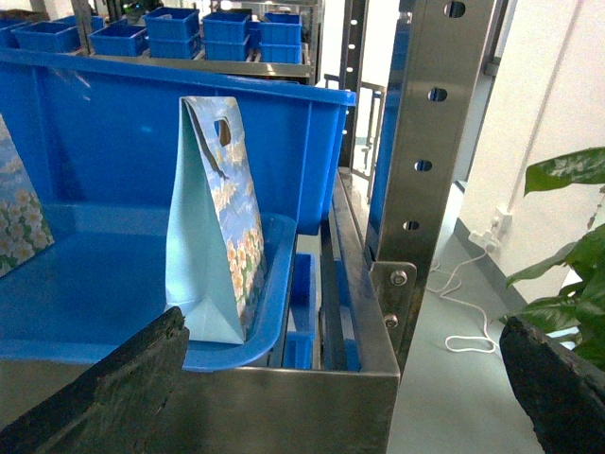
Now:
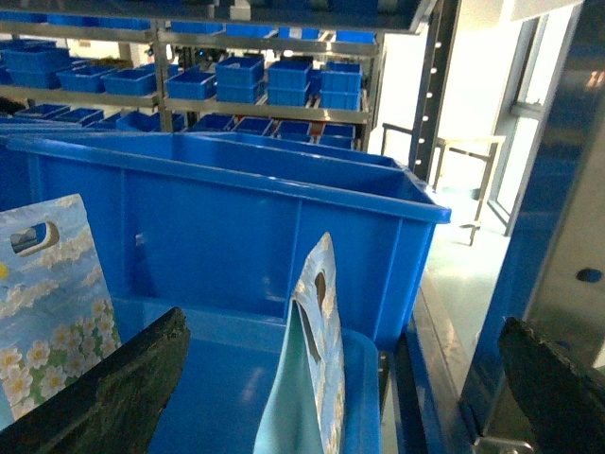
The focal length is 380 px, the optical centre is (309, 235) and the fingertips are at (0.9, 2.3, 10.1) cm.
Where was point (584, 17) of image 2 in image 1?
out of view
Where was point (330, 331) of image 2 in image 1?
[238, 175]
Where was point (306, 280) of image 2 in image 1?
[200, 102]
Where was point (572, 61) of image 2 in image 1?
out of view
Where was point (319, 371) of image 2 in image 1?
[219, 183]
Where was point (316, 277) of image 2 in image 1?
[217, 120]
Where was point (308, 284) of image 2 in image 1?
[202, 104]
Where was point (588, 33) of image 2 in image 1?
out of view
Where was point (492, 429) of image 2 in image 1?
[382, 254]
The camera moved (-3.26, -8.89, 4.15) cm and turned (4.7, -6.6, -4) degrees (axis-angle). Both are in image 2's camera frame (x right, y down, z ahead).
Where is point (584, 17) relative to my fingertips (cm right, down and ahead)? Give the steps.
In image 1: out of view, so can't triangulate
Estimated depth ≈ 18.3 cm
Right of the camera = (x − centre x) × depth / focal length = (584 − 309) × 18.3 / 380 = 13.2 cm
Down from the camera = (y − centre y) × depth / focal length = (17 − 235) × 18.3 / 380 = -10.5 cm
From the fingertips = (right, down, depth) − fingertips = (13.2, -10.5, 18.3) − (0.9, 2.3, 10.1) = (12.3, -12.8, 8.2) cm
If I closed now, would that point be between the fingertips? no
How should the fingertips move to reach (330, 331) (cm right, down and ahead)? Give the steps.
In image 1: (238, 175)
Lens distortion: small
Corrected for the turn = (238, 175) rotated by (-4.7, 6.6, 4) degrees = (286, 204)
Disparity in y = 204 − 331 = -127 px
Pixels from centre = 204 − 235 = -31 px
Depth = (focal length × move down − pixels from centre × move ahead) / disparity = (380 × (-8.89) − (-31) × 4.15) / (-127) = (-3378.2 − (-128.65)) / (-127) = -3249.55 / (-127) = 25.6 cm
Right of the camera = (x − centre x) × depth / focal length = (330 − 309) × 25.6 / 380 = 1.4 cm
Down from the camera = (y − centre y) × depth / focal length = (331 − 235) × 25.6 / 380 = 6.5 cm
From the fingertips = (right, down, depth) − fingertips = (1.4, 6.5, 25.6) − (0.9, 2.3, 10.1) = (0.5, 4.2, 15.5) cm
If I closed now, would that point be between the fingertips? no
